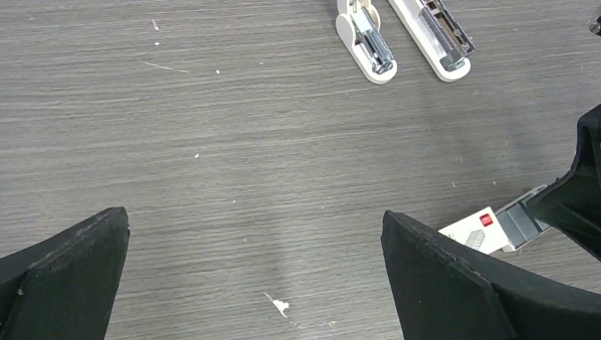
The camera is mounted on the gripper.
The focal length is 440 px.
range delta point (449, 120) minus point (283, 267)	50 millimetres
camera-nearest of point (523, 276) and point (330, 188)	point (523, 276)
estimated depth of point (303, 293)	317 millimetres
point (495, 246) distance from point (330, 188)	128 millimetres
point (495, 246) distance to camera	332 millimetres
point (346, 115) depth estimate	356 millimetres
